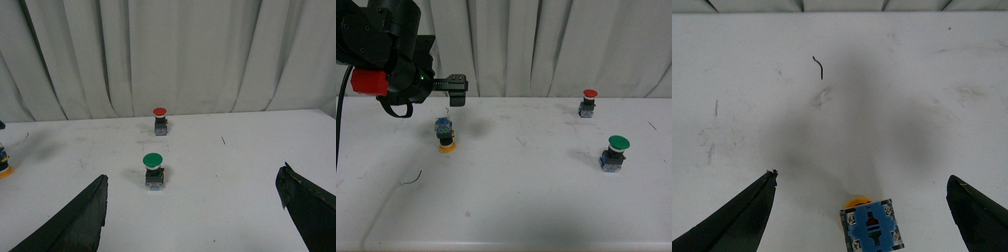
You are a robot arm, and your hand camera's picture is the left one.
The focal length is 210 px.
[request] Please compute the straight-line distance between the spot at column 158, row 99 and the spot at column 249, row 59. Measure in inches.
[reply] approx. 11.7 inches
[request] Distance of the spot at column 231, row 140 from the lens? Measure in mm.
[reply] approx. 584 millimeters
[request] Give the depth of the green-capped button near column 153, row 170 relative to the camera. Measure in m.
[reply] approx. 0.399 meters
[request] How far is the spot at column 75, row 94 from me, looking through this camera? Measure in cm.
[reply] approx. 64.4 centimeters
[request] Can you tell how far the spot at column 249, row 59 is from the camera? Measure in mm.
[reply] approx. 605 millimeters
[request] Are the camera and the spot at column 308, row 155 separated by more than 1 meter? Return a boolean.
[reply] false
